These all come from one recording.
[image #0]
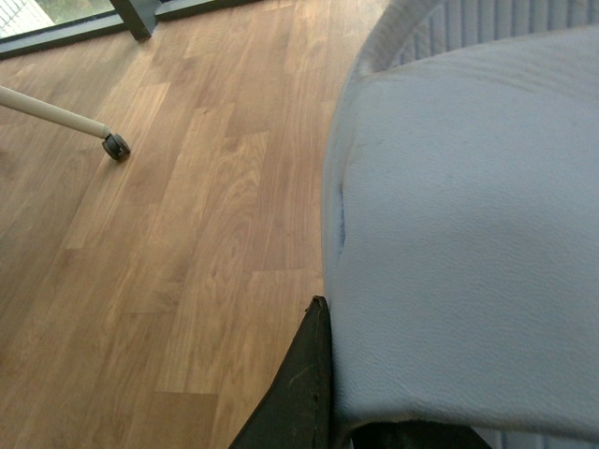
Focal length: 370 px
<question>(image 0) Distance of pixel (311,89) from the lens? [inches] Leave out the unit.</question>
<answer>31.5</answer>
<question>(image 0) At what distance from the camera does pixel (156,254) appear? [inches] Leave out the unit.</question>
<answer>26.9</answer>
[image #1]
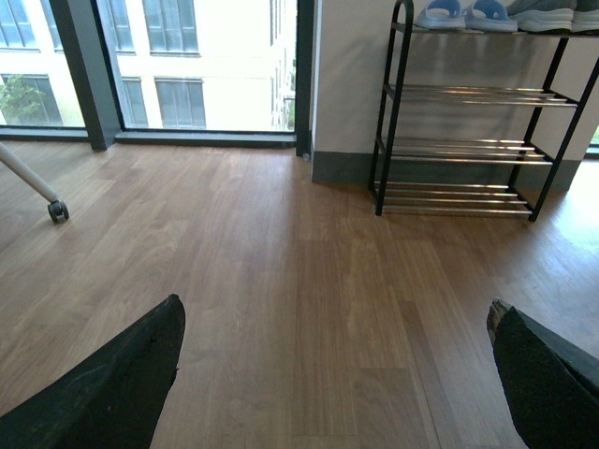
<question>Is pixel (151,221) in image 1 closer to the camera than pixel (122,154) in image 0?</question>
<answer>no</answer>
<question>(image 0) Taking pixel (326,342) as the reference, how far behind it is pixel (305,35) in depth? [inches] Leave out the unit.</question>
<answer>33.4</answer>
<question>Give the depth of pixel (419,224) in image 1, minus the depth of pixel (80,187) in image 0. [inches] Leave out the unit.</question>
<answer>9.5</answer>
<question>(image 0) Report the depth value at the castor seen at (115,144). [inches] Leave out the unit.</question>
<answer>33.0</answer>
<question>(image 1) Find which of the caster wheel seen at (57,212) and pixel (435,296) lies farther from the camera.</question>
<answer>caster wheel seen at (57,212)</answer>
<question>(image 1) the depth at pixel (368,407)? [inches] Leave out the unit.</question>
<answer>24.1</answer>
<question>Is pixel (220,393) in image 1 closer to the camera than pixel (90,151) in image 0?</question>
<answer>yes</answer>
